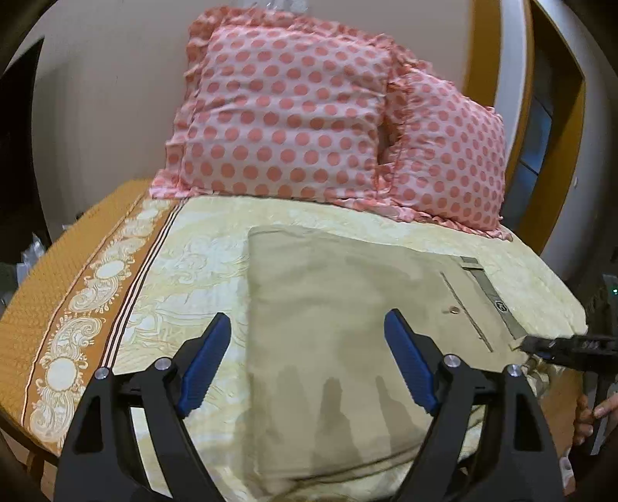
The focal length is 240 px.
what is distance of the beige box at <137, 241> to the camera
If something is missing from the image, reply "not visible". not visible
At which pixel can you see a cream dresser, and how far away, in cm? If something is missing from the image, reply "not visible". not visible
